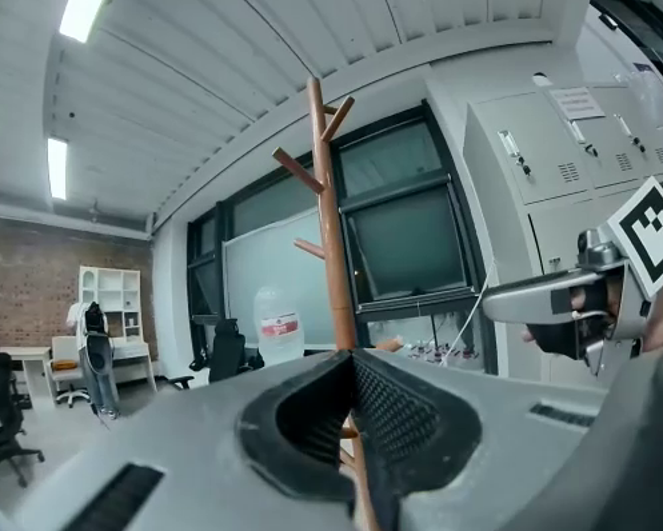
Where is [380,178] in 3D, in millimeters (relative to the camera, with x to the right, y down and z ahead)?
(428, -767, 1632)

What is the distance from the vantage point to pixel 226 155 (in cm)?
190.2

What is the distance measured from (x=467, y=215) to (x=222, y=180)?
246.9 cm

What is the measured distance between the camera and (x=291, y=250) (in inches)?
75.32

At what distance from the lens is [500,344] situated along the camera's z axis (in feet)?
3.059

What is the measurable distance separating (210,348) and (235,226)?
1.798 meters

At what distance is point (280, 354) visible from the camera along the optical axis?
3.543ft

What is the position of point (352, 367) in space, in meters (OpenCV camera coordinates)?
(0.011, 0.055, 0.102)

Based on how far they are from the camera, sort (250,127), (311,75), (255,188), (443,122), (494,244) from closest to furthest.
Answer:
1. (494,244)
2. (443,122)
3. (311,75)
4. (250,127)
5. (255,188)

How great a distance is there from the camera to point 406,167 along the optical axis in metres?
1.517

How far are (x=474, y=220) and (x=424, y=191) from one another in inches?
16.98

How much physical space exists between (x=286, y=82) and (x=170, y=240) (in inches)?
109.27

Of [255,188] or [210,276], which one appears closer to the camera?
[255,188]

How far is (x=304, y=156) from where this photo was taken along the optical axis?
186.7cm

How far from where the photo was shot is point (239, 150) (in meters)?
1.803

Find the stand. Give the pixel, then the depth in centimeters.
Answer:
(328,234), 30.8 centimeters

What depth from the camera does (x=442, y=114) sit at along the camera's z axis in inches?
37.93

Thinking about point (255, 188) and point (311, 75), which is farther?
point (255, 188)
